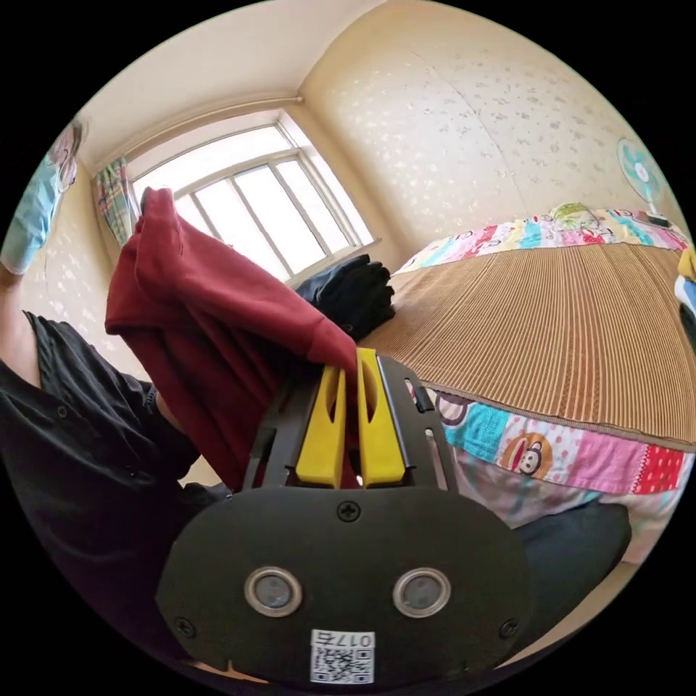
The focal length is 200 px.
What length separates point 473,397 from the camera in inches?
12.15

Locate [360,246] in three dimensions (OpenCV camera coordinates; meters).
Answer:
(0.119, -1.165, 2.001)

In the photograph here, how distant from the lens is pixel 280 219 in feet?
5.490

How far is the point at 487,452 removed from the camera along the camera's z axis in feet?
0.770

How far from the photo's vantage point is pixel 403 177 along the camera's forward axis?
1.460 metres

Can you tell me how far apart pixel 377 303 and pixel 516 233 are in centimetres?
106.8

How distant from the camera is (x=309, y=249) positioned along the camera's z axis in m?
1.855

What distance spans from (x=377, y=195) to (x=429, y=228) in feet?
2.274

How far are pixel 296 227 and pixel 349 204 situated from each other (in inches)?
23.93

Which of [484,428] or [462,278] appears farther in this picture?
[462,278]

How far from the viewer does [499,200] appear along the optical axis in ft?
3.394

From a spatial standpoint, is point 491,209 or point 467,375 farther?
point 491,209

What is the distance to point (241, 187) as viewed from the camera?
1.422 metres

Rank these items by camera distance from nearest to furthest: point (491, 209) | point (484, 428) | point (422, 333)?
point (484, 428) → point (422, 333) → point (491, 209)

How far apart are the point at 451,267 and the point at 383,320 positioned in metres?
0.504

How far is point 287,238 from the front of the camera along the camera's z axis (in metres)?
1.735

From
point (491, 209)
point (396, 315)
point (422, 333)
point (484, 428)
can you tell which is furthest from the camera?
point (491, 209)

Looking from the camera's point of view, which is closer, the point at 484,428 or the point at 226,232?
the point at 484,428

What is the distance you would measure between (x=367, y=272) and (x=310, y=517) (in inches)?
30.34

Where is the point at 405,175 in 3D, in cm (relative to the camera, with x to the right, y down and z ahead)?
(52.7, -168.9, 142.7)

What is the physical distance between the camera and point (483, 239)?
1063 millimetres

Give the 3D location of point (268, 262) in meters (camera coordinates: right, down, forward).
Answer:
(-0.742, -0.846, 1.674)

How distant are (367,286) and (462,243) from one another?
106.1 cm
